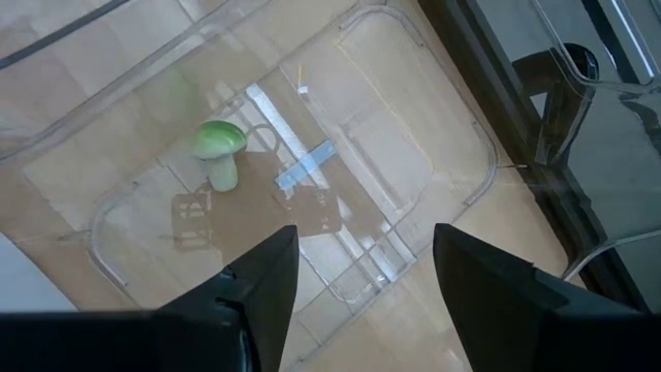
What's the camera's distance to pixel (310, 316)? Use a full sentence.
In this image, the depth of pixel (310, 316) is roughly 20.2 cm.
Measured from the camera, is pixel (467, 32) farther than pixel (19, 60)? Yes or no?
Yes
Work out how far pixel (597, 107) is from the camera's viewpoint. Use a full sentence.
Pixel (597, 107) has a depth from the camera of 20.0 cm.
